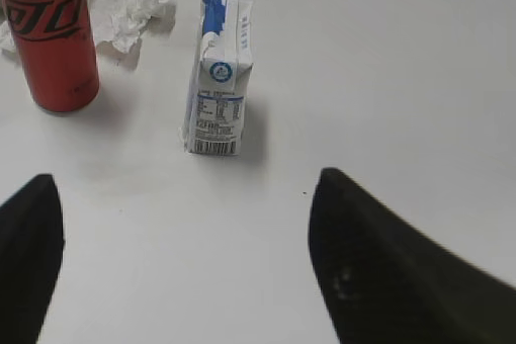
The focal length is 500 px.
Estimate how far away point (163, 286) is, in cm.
31.5
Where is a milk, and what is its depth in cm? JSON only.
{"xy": [220, 78], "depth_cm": 31.1}
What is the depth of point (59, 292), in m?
0.310
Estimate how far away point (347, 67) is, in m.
0.445
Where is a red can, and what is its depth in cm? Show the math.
Position in the image: (46, 17)
Edges: (8, 25), (87, 3)
Apparent size = sqrt((87 - 8)**2 + (25 - 3)**2) = 82 px
True size ~ 5.4 cm
Distance = focal length * true size / apparent size = 500 * 5.4 / 82 = 32.9 cm
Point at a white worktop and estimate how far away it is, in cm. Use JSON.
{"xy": [395, 57], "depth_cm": 45.6}
